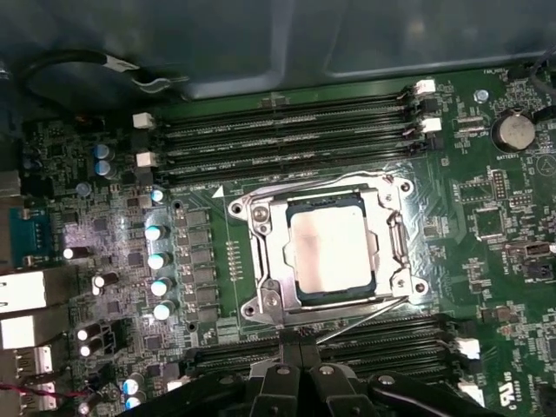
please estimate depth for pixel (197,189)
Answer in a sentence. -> The camera is separated from pixel (197,189) by 18.9 cm.
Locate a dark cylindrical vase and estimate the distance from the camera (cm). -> No dark cylindrical vase in view, so I can't say.
